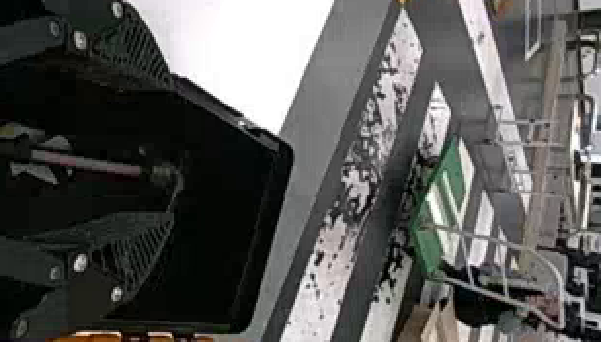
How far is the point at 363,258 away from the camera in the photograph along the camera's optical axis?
2.398 meters

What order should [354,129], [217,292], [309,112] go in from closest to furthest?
[217,292] < [309,112] < [354,129]

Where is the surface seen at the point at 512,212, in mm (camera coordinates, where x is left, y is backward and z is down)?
(-2727, -5421, 527)

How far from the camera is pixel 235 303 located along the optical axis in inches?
14.87

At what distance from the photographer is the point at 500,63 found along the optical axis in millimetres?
4522

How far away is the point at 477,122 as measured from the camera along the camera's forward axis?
12.946 feet

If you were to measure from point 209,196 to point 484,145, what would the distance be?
13.942ft

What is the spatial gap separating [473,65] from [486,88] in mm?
513

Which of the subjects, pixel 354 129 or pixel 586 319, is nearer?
pixel 354 129

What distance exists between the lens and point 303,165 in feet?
6.226

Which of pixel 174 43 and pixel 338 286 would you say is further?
pixel 338 286

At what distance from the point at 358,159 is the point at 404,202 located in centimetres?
69.3

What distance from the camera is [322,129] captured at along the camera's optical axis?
1.991 meters

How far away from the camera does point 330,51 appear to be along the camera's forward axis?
1994 millimetres

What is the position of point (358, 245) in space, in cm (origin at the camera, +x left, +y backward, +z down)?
(-31.4, -233.2, 40.3)

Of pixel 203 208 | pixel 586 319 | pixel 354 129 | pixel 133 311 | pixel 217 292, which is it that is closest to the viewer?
pixel 133 311

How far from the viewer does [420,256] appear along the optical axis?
262.8 cm

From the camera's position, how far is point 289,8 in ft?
2.033

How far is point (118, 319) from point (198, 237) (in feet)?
0.414

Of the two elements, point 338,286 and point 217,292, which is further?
point 338,286

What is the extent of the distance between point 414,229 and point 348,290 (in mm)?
549

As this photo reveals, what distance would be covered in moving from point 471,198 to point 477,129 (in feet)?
2.127

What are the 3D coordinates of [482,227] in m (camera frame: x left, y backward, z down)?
(-1.871, -4.336, 0.579)
